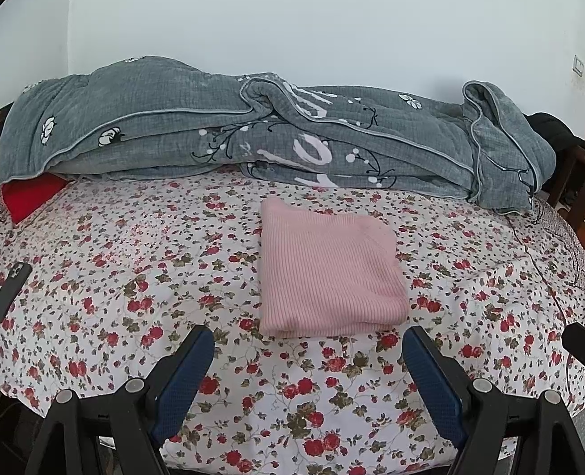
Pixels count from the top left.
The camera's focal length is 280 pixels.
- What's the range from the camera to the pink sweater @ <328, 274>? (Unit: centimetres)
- The depth of the pink sweater @ <328, 274> is 33.9 centimetres.
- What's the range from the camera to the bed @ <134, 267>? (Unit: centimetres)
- The depth of the bed @ <134, 267> is 40.6 centimetres.
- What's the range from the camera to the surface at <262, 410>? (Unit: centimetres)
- The depth of the surface at <262, 410> is 26.3 centimetres.
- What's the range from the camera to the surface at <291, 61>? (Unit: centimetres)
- The depth of the surface at <291, 61> is 77.9 centimetres.
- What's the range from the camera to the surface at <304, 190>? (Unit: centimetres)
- The depth of the surface at <304, 190> is 64.5 centimetres.
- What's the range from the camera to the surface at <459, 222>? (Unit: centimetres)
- The depth of the surface at <459, 222> is 57.8 centimetres.
